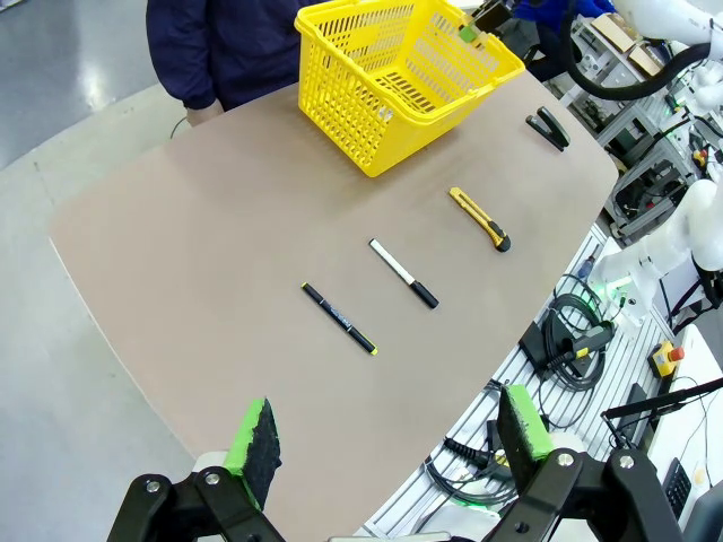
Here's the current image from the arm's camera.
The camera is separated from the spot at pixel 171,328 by 0.469 m.
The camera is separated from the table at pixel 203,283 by 0.503 m.
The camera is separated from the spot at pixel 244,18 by 0.625 m.
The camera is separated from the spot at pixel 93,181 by 1.395 m.
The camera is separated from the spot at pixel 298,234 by 0.574 m.
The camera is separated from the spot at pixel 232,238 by 0.539 m.
